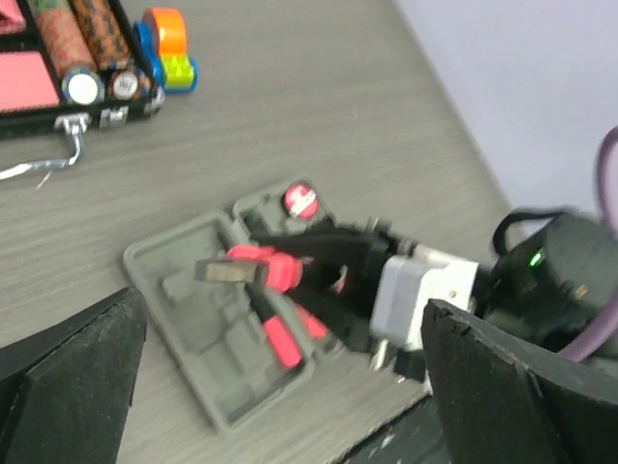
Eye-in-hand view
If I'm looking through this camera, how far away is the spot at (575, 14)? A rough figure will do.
It's about 0.72 m away.
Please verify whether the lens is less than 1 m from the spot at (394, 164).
Yes.
